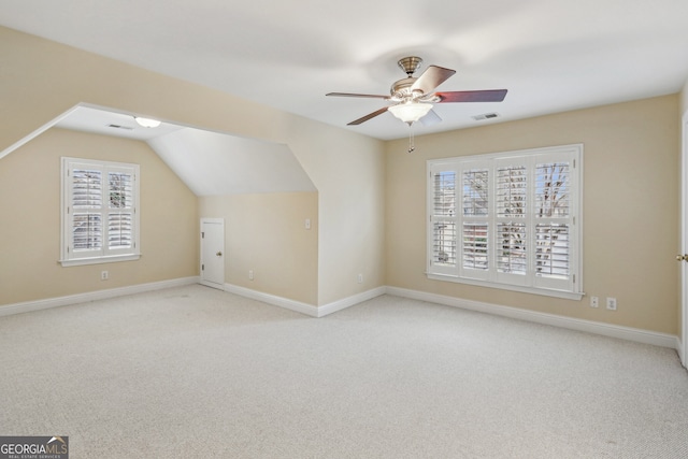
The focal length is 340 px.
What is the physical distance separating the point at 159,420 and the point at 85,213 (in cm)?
404

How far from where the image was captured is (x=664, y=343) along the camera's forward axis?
3383 mm

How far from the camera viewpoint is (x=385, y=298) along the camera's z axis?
5.25m

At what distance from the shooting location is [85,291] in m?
4.96

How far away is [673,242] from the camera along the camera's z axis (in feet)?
10.9

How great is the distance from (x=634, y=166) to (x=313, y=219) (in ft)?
11.5

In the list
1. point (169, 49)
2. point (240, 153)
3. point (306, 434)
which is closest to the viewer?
point (306, 434)

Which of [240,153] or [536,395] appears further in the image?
[240,153]

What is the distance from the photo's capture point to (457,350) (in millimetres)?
3293

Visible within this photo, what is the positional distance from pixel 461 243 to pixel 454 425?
2895 millimetres

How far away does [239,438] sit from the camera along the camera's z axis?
203 cm

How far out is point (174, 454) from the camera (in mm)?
1888

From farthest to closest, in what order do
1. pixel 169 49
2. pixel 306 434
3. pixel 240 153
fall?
pixel 240 153, pixel 169 49, pixel 306 434

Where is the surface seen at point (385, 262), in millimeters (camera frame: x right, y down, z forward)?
(666, 536, 5543)

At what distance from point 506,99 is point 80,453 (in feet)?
14.0

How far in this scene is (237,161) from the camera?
15.5 feet

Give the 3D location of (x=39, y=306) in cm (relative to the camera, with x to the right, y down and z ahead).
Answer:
(-399, 101, 452)

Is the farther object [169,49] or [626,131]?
[626,131]

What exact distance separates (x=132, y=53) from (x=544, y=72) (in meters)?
3.19

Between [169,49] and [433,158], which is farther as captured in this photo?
[433,158]

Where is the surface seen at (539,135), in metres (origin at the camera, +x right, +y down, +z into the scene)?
(2.28, -1.09, 4.04)

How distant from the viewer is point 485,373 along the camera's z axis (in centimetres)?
283

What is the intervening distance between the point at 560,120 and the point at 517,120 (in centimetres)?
46
